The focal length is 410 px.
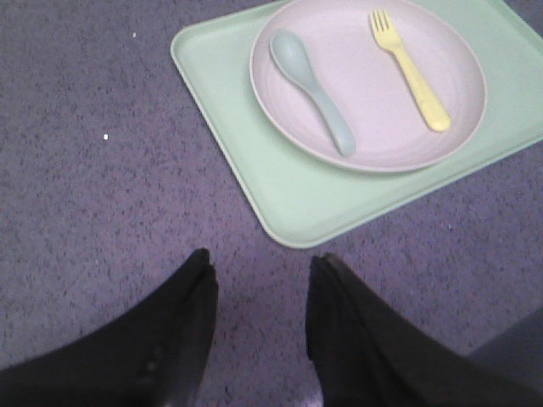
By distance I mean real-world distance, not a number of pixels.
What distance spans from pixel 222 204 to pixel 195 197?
24mm

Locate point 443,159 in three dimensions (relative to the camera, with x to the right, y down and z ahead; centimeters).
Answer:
(15.8, -2.3, 38.7)

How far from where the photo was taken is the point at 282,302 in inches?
12.53

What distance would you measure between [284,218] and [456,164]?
6.66 inches

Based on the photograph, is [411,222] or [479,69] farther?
[479,69]

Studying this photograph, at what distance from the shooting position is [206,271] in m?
0.106

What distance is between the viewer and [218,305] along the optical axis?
314mm

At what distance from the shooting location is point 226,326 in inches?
12.10

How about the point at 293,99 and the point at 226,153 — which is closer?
the point at 226,153

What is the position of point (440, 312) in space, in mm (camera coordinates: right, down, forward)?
(130, 99, 324)

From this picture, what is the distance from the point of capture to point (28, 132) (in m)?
0.372

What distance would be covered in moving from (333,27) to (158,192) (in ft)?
0.865

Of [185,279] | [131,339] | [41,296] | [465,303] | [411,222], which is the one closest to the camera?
[131,339]

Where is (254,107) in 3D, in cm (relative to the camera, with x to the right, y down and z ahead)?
(-1.7, -7.4, 40.0)

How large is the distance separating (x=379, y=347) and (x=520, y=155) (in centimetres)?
39.5

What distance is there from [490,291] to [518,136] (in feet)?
0.531

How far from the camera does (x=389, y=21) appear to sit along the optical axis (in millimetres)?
452

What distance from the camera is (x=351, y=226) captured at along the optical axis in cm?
33.4

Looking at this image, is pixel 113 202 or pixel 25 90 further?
pixel 25 90

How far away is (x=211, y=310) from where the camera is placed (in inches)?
4.42

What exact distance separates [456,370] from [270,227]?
27.3 centimetres

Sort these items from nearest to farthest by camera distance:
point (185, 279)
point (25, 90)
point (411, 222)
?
point (185, 279), point (411, 222), point (25, 90)

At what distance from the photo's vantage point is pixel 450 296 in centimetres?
33.1
